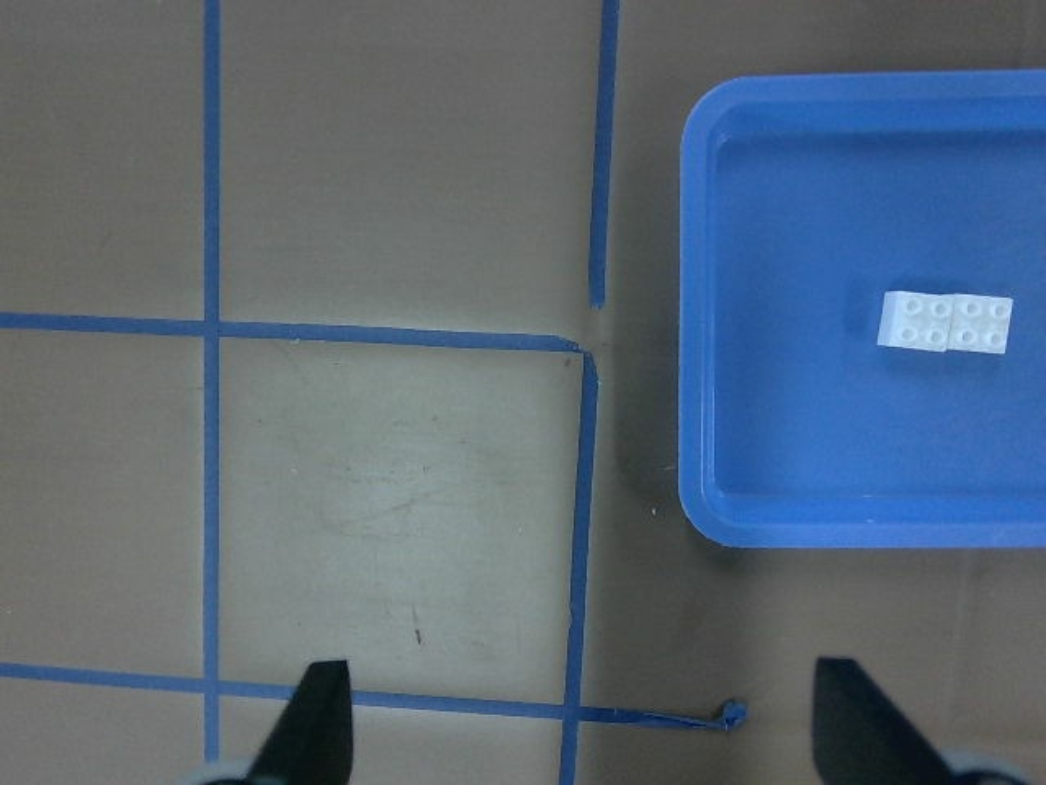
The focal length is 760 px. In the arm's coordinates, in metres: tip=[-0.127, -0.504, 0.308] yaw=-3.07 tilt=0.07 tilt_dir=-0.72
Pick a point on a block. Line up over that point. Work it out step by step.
Block: at (917, 319)
Where the gripper would land: (575, 453)
Gap right in the image ≈ 0.198 m
Gap up in the image ≈ 0.079 m
Image right, in the arm's axes = (cos(yaw), sin(yaw)) = (cos(-3.07), sin(-3.07)) = (-0.997, -0.072)
Image up, in the arm's axes = (-sin(yaw), cos(yaw)) = (0.072, -0.997)
Move = gap right * image right + gap up * image up = 0.198 * (-0.997, -0.072) + 0.079 * (0.072, -0.997) = (-0.192, -0.093) m
Target = tip + move = (-0.127, -0.504) + (-0.192, -0.093) = (-0.319, -0.597) m
Distance to move = sqrt((-0.192)^2 + (-0.093)^2) = 0.213 m
Lined up to begin with (within 0.02 m)? 0.213 >= 0.02, so no
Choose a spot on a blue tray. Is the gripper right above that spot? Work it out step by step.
Blue tray: at (837, 192)
Where the gripper would land: (575, 453)
Gap right in the image ≈ 0.158 m
Gap up in the image ≈ 0.155 m
Image right, in the arm's axes = (cos(yaw), sin(yaw)) = (cos(-3.07), sin(-3.07)) = (-0.997, -0.072)
Image up, in the arm's axes = (-sin(yaw), cos(yaw)) = (0.072, -0.997)
Move = gap right * image right + gap up * image up = 0.158 * (-0.997, -0.072) + 0.155 * (0.072, -0.997) = (-0.146, -0.166) m
Target = tip + move = (-0.127, -0.504) + (-0.146, -0.166) = (-0.273, -0.670) m
Distance to move = sqrt((-0.146)^2 + (-0.166)^2) = 0.221 m
Lined up (within 0.02 m)? 0.221 >= 0.02, so no
